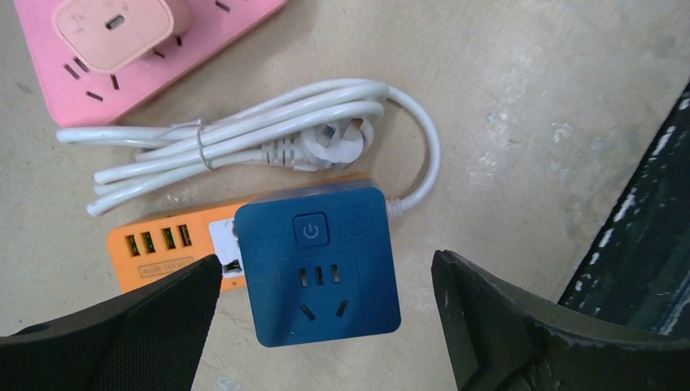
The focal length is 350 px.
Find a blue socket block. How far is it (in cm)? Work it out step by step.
Location: (312, 230)
Edges: (245, 275), (391, 253)
Size in pixels = √((391 - 245)² + (275 - 253)²) = 148 px
Real size ≈ 5.8 cm
Depth = focal length · real size / size in pixels = 350 · 5.8 / 148 = 13.7 cm
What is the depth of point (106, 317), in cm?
8.0
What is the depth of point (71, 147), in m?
0.221
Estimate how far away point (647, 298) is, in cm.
22.5
